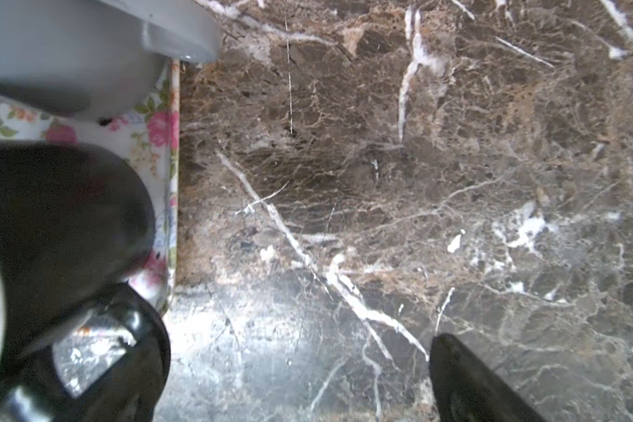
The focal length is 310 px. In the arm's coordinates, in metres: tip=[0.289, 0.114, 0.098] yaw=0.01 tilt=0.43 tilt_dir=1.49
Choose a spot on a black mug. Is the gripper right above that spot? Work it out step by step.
Black mug: pixel (2, 234)
Going straight down, the gripper lands at: (288, 261)
Error right in the image ≈ -0.078 m
Error up in the image ≈ 0.037 m
Image right, in the arm's axes = (cos(yaw), sin(yaw)) = (cos(0.01), sin(0.01)) = (1.000, 0.010)
Image up, in the arm's axes = (-sin(yaw), cos(yaw)) = (-0.010, 1.000)
Move = error right * image right + error up * image up = -0.078 * (1.000, 0.010) + 0.037 * (-0.010, 1.000) = (-0.078, 0.036) m
Goal = tip + move = (0.289, 0.114) + (-0.078, 0.036) = (0.211, 0.150) m
Distance to move = sqrt((-0.078)^2 + 0.036^2) = 0.086 m
Lined up (within 0.02 m)? 0.086 >= 0.02, so no
